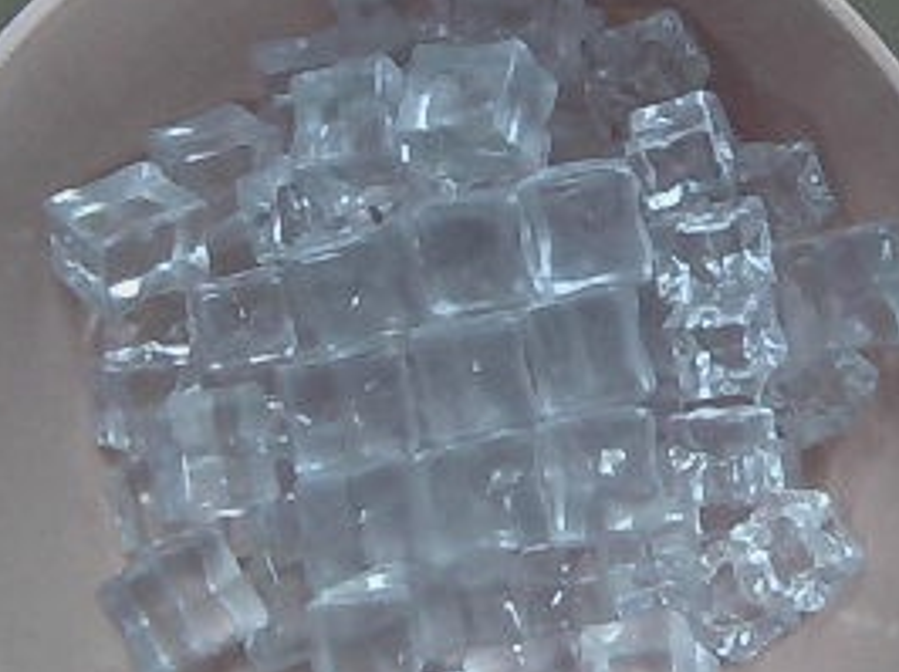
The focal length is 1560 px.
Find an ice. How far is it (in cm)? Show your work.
Pixel: (177, 602)
Endpoints: (127, 636), (237, 569)
Size in the image = sqrt((237 - 127)^2 + (636 - 569)^2) = 129 px
Actual size: about 2.5 cm
Depth = focal length * actual size / size in the image = 1560 * 2.5 / 129 = 30.2 cm
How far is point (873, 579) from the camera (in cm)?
31.4
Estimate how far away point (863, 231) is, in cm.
31.1
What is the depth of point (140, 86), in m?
0.312
